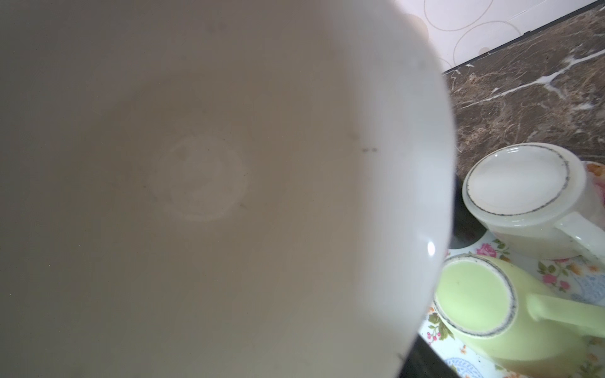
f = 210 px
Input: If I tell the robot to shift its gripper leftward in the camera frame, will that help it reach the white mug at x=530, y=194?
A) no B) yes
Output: A
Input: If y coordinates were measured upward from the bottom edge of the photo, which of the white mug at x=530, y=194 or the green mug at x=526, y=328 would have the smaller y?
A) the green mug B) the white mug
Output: A
